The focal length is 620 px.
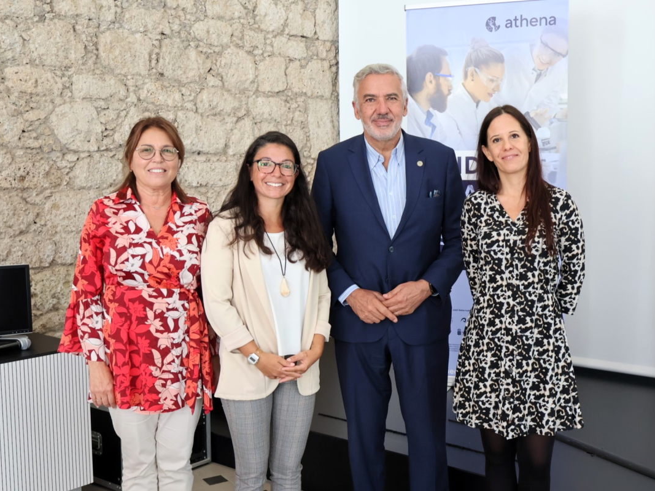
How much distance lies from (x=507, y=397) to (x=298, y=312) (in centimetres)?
71

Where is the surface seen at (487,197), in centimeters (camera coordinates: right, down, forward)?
(52, -16, 200)

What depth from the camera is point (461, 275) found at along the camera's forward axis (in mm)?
3659

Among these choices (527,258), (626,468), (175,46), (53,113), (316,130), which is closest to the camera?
(527,258)

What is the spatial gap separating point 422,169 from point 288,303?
697mm

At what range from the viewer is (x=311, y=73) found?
476cm

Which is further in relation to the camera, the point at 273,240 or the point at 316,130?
the point at 316,130

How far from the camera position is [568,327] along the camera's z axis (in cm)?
398

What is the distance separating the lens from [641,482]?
91.0 inches

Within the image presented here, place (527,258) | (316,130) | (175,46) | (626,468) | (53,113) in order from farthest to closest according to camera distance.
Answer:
(316,130)
(175,46)
(53,113)
(626,468)
(527,258)

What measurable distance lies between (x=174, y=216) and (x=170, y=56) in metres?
2.06

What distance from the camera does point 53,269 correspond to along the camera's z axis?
3.23 meters

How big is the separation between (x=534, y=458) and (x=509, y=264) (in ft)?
1.98

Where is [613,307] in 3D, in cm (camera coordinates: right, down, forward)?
(180, 39, 383)

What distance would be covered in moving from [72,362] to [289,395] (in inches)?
45.5

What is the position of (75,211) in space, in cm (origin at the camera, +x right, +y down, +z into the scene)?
(-133, -18, 328)

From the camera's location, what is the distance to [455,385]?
2.07 metres

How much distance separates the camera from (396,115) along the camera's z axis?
2.23 meters

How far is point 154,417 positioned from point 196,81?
2.48 metres

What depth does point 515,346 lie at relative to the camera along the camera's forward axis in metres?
1.88

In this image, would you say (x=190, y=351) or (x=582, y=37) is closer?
(x=190, y=351)

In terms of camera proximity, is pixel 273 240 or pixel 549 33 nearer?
pixel 273 240

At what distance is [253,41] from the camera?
4.32 m
